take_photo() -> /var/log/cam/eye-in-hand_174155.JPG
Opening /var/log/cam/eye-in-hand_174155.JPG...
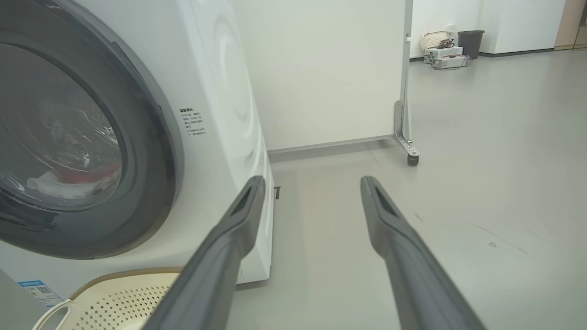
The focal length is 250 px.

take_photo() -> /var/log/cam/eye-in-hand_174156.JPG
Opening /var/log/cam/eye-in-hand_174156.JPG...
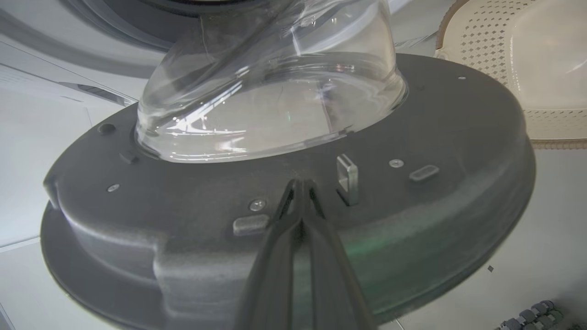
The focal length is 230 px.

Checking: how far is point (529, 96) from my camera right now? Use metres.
0.335
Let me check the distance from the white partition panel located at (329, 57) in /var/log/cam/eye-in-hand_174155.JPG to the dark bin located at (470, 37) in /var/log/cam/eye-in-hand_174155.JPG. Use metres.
2.334
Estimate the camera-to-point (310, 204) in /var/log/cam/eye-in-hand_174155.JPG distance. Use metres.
0.822
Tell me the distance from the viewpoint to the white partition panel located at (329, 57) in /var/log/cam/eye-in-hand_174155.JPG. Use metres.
0.874
